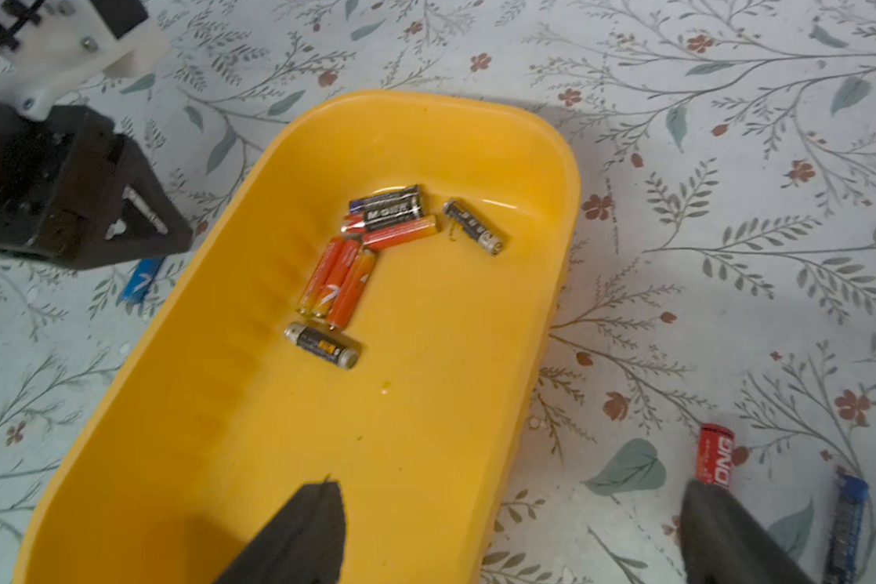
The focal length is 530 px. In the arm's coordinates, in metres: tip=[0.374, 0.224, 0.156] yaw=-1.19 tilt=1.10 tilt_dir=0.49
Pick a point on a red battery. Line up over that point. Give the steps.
Red battery: pixel (714, 454)
Spot straight below the gripper: (585, 575)
Error right in the picture: about 0.056 m
Error up in the picture: about 0.037 m
Picture right, in the arm's axes = (cos(yaw), sin(yaw)) = (cos(-1.19), sin(-1.19)) = (0.372, -0.928)
Picture up, in the arm's axes = (-sin(yaw), cos(yaw)) = (0.928, 0.372)
Move = error right * picture right + error up * picture up = 0.056 * (0.372, -0.928) + 0.037 * (0.928, 0.372) = (0.055, -0.038) m
New position = tip + move = (0.374, 0.224) + (0.055, -0.038) = (0.429, 0.186) m
Distance to move = sqrt(0.055^2 + (-0.038)^2) = 0.067 m
Lined up to begin with (within 0.02 m)? 0.067 >= 0.02, so no
